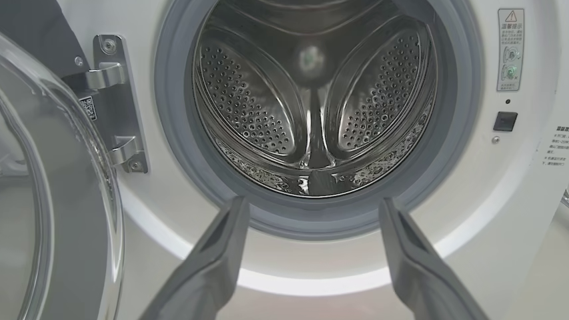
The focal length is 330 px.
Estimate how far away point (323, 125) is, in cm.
60.4
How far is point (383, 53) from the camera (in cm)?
54.2
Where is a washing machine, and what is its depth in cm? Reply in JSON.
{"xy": [317, 66], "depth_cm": 54.4}
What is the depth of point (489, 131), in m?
0.311
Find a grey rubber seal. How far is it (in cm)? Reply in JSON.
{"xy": [335, 217], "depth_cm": 35.4}
